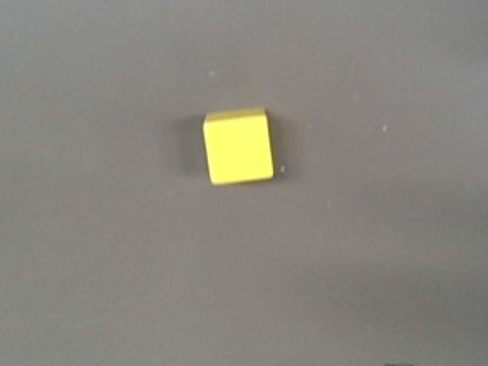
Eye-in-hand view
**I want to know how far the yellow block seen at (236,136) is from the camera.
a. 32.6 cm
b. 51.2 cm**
b.

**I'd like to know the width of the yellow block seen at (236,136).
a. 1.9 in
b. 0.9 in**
a.

